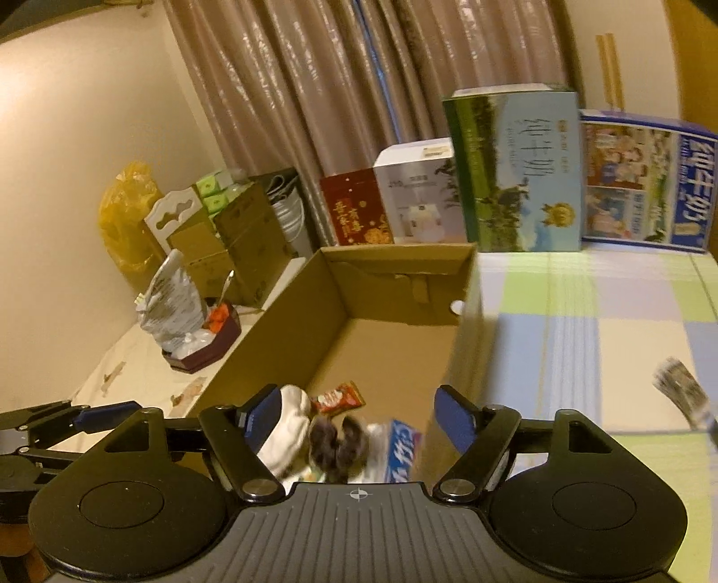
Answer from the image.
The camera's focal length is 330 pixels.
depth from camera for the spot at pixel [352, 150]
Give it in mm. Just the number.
1482
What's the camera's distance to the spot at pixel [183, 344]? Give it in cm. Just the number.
101.5
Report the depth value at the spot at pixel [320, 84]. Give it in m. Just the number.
1.263
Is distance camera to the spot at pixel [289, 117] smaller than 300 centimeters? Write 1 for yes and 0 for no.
1
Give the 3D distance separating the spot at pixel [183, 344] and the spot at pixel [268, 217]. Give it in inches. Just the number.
25.6
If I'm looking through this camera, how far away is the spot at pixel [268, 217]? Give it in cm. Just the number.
136.6
